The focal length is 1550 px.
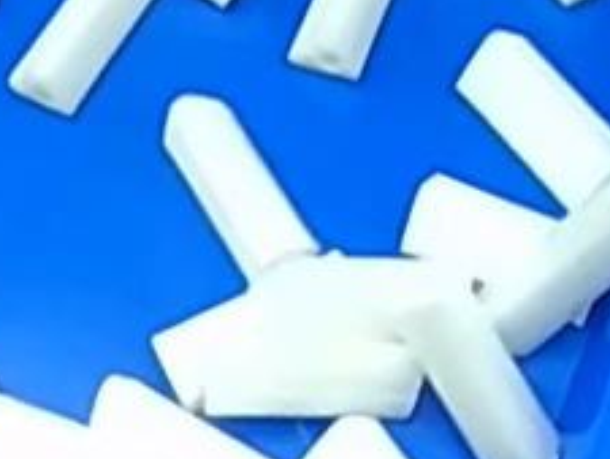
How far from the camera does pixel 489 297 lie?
1.099 feet

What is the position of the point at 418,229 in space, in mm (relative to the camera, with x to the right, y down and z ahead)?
(26, 0, 350)

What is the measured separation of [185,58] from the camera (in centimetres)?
38.7

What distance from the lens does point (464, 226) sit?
34.4 cm

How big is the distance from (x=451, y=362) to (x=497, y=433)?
1.8cm

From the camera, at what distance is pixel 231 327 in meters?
0.33

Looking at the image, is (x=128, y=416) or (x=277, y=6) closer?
(x=128, y=416)

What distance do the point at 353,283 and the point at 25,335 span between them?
80 mm

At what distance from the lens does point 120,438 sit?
13.07 inches

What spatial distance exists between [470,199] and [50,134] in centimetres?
10.6

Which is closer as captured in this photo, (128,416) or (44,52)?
(128,416)

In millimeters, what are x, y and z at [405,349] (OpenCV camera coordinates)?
(21, 25, 330)

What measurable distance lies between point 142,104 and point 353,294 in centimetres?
8.6

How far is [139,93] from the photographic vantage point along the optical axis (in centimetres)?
38.3

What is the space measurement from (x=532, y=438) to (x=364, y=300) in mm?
46

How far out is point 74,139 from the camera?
14.95 inches

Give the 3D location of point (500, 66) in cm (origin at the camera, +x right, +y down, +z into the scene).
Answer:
(4.7, -3.9, 36.8)

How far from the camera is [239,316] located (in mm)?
332

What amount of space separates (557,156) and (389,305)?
66mm

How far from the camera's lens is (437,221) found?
34.8 cm
